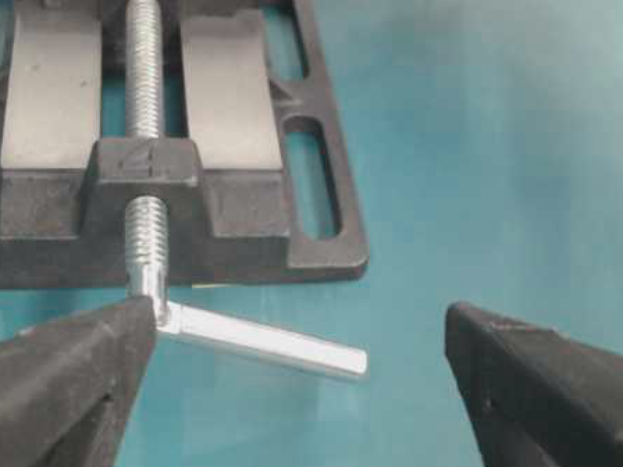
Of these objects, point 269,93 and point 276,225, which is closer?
point 276,225

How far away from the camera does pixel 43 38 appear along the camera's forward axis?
0.359 meters

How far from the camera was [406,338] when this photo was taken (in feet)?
1.044

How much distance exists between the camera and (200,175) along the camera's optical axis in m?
0.291

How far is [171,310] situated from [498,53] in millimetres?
255

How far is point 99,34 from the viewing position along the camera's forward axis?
14.49 inches

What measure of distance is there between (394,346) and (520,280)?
0.210 feet

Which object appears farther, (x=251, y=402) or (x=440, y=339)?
(x=440, y=339)

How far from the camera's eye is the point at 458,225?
1.181ft

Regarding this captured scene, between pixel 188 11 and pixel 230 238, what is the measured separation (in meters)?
0.126

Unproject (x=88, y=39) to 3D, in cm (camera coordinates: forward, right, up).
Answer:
(36.4, -9.2, 8.0)

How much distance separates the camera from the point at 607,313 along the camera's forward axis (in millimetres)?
340

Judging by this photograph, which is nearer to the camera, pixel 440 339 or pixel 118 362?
pixel 118 362

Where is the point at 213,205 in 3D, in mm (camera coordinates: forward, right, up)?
(313, -35, 10)

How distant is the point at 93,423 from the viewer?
13.8 centimetres

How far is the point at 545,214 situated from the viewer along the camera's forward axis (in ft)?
1.221

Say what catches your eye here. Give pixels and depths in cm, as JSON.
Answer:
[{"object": "bright silver threaded screw", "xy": [142, 85], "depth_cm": 32.8}]

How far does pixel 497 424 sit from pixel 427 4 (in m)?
0.358
